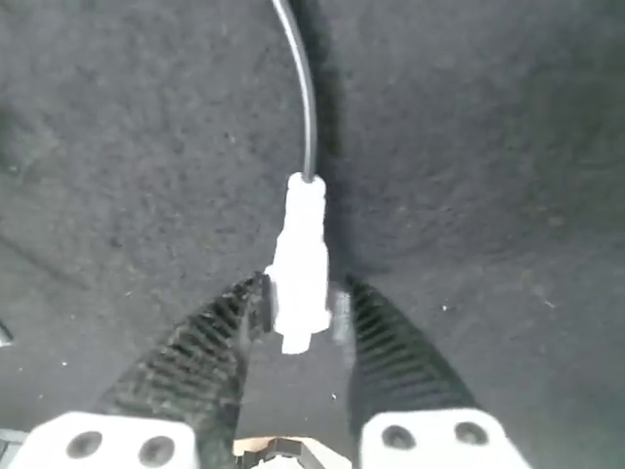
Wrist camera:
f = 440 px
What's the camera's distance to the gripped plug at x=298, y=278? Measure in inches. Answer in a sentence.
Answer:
The gripped plug at x=298, y=278 has a depth from the camera of 4.3 in.
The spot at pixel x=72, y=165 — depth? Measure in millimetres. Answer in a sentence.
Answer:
The spot at pixel x=72, y=165 sits 114 mm from the camera.
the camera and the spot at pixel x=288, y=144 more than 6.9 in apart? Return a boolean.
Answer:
false
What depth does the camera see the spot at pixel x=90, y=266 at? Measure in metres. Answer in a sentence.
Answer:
The range from the camera to the spot at pixel x=90, y=266 is 0.140 m.
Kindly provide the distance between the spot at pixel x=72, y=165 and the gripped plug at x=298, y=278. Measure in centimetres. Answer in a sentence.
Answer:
The estimated distance from the gripped plug at x=298, y=278 to the spot at pixel x=72, y=165 is 6.5 cm.
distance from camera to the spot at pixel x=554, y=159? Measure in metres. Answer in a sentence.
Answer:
The range from the camera to the spot at pixel x=554, y=159 is 0.101 m.
